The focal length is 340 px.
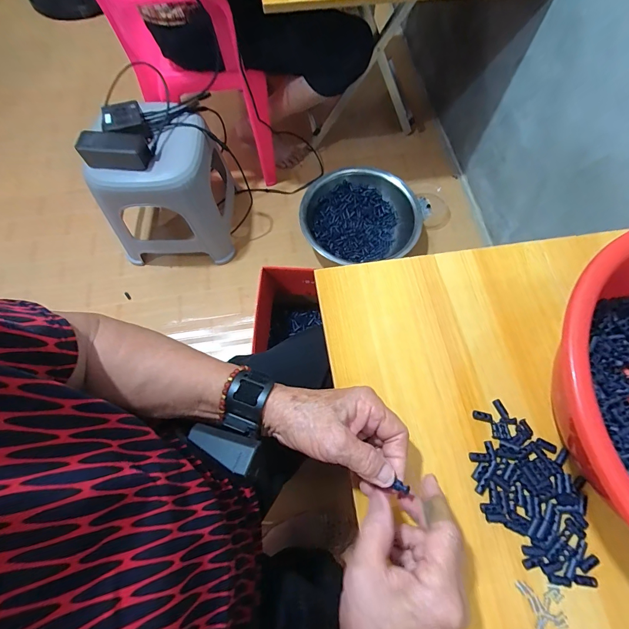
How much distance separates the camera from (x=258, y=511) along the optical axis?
1.444 ft

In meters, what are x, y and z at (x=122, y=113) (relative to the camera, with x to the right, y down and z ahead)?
(-0.410, -0.431, 0.736)

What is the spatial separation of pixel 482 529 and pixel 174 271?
0.948 metres

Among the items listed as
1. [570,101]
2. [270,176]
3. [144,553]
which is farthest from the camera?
[270,176]

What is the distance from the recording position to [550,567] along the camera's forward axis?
1.044ft

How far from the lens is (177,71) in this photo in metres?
0.839

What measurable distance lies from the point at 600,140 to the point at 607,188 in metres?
0.092

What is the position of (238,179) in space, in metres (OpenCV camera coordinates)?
(-0.254, -0.452, 1.146)

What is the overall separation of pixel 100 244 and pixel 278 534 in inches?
36.49

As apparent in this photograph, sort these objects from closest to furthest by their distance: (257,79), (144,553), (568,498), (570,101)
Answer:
(144,553) → (568,498) → (570,101) → (257,79)

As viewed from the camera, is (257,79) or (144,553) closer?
(144,553)

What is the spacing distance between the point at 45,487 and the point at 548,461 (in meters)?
0.431

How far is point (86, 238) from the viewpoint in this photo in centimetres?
104.4

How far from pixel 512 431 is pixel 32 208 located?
1.413 meters

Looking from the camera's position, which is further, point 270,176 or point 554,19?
point 270,176

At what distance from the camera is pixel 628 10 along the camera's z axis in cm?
59.3

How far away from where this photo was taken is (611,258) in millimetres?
310

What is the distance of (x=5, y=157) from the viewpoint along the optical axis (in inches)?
46.88

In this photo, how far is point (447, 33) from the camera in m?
1.342

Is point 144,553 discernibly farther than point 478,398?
No

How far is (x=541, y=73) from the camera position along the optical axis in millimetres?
761

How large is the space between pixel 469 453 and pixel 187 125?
2.848ft

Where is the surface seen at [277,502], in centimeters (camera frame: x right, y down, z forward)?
(-7.9, 40.5, 73.9)
